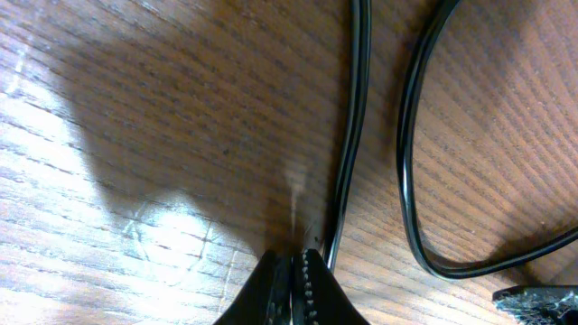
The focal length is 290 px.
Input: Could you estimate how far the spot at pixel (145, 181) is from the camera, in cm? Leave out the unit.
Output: 7.1
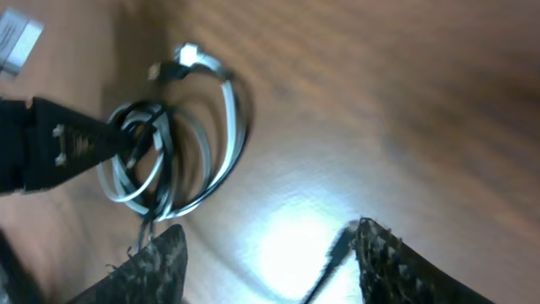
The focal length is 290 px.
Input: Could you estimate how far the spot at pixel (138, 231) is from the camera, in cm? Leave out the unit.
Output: 27.3
